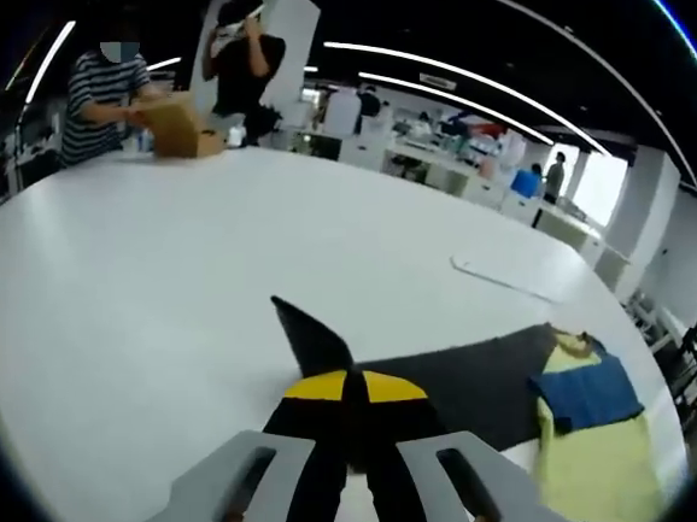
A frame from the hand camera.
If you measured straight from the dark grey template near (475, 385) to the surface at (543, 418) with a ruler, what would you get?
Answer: Roughly 0.3ft.
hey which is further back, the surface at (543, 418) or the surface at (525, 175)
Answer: The surface at (525, 175).
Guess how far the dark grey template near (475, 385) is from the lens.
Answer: Roughly 0.7ft.
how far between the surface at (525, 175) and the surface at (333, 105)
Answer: Roughly 6.5ft.
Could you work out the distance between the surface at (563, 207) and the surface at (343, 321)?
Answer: Roughly 15.7ft.
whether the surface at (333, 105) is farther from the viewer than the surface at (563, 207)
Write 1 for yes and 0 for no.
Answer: 0
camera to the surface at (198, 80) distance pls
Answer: Roughly 6.7ft.
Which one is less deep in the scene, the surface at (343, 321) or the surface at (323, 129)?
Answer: The surface at (343, 321).
